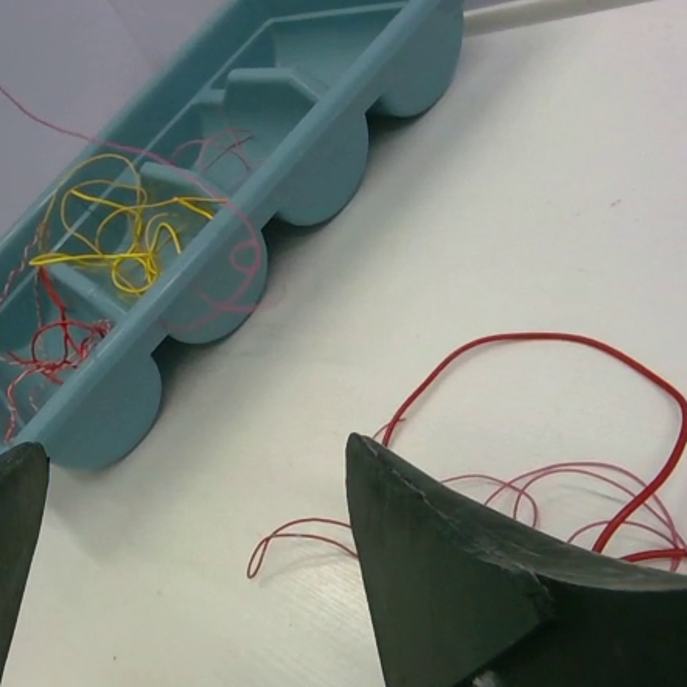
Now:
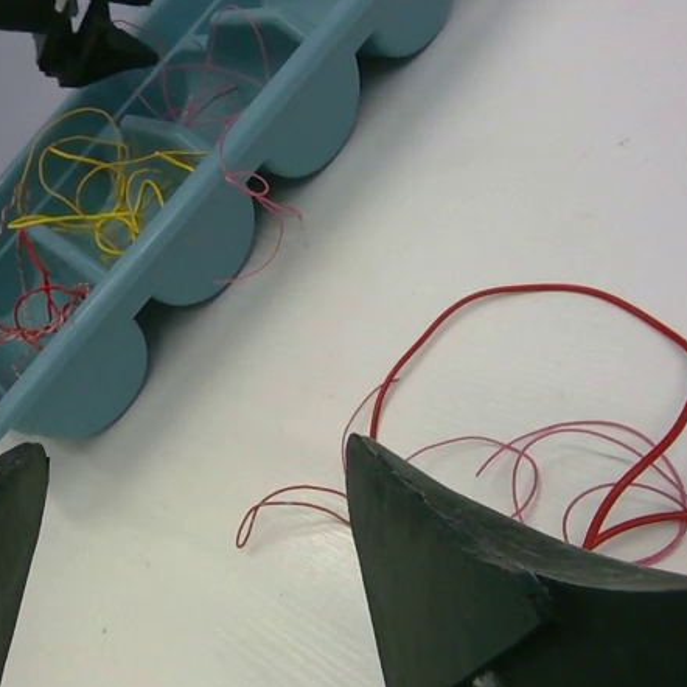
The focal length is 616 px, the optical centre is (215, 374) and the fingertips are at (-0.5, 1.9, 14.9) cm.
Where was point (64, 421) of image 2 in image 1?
[81, 451]
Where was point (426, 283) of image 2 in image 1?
[431, 329]
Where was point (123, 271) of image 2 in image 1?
[146, 307]
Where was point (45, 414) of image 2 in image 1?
[65, 443]
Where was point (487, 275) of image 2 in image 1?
[488, 323]
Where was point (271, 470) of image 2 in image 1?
[281, 503]
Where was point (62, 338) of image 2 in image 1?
[85, 370]
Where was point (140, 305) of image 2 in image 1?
[157, 342]
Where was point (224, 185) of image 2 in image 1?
[242, 230]
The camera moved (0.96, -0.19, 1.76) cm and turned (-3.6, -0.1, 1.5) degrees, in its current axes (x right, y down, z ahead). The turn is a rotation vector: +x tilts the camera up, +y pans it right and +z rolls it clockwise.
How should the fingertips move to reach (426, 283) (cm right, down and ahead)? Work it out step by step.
Match in image 1: (431, 329)
Lens distortion: small
Corrected for the turn = (431, 329) rotated by (3.6, 0.1, -1.5) degrees = (432, 284)
Parallax in x = 432 - 426 = 6 px, too small to triangulate
Depth ≈ 34.6 cm
Right of the camera = (x - centre x) × depth / focal length = (426 - 215) × 34.6 / 616 = 11.9 cm
Down from the camera = (y - centre y) × depth / focal length = (283 - 374) × 34.6 / 616 = -5.1 cm
Offset = (right, down, depth) - fingertips = (11.9, -5.1, 34.6) - (-0.5, 1.9, 14.9) = (12.4, -7.0, 19.7) cm
Between the fingers? no
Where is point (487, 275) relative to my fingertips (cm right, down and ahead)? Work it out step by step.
Match in image 1: (488, 323)
Lens distortion: small
Corrected for the turn = (488, 323) rotated by (3.6, 0.1, -1.5) degrees = (489, 276)
Parallax in x = 489 - 487 = 2 px, too small to triangulate
Depth ≈ 32.5 cm
Right of the camera ≈ 14.5 cm
Down from the camera ≈ -5.2 cm
Offset = (right, down, depth) - fingertips = (14.5, -5.2, 32.5) - (-0.5, 1.9, 14.9) = (15.0, -7.1, 17.6) cm
Between the fingers? no
